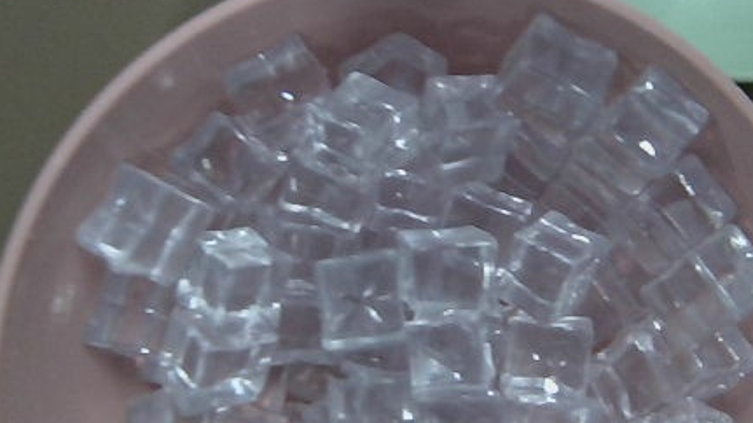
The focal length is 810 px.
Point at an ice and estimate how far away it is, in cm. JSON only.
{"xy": [145, 228], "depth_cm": 21.5}
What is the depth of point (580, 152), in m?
0.21
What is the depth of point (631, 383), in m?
0.23
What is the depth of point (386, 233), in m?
0.22
